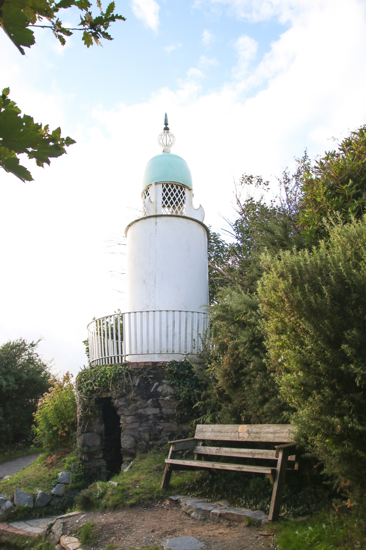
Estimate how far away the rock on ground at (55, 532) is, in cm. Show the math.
Edges: (60, 519), (51, 544)
Real size ≈ 33.0 cm
Size in pixels = sqrt((60 - 51)^2 + (544 - 519)^2) = 27 px
Focal length ≈ 360 px
Depth = focal length * real size / size in pixels = 360 * 33.0 / 27 = 440.0 cm
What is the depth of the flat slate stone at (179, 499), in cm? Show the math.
Edges: (168, 497), (190, 498)
Real size ≈ 28.9 cm
Size in pixels = sqrt((190 - 168)^2 + (498 - 497)^2) = 22 px
Depth = focal length * real size / size in pixels = 360 * 28.9 / 22 = 472.9 cm
